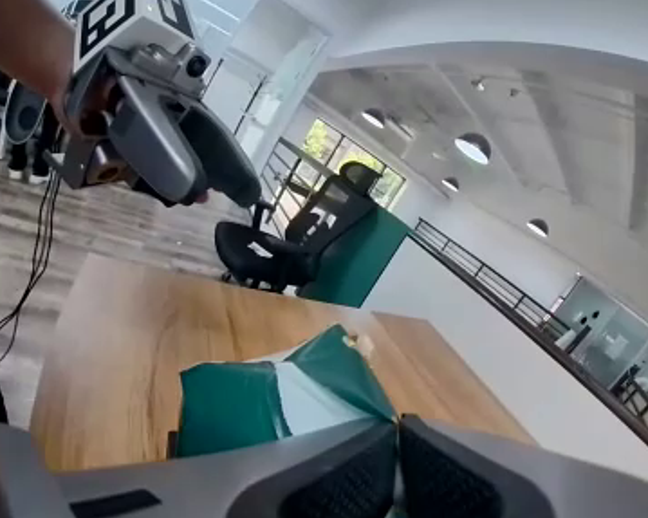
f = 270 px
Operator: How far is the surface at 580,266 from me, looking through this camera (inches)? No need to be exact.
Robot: 161in
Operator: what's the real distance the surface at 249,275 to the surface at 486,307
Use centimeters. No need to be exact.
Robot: 113cm
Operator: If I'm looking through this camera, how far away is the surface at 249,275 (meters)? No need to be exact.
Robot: 1.44m
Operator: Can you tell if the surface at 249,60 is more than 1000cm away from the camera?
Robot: No
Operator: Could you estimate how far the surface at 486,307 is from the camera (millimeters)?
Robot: 809mm
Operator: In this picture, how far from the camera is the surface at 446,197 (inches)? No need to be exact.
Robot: 253in
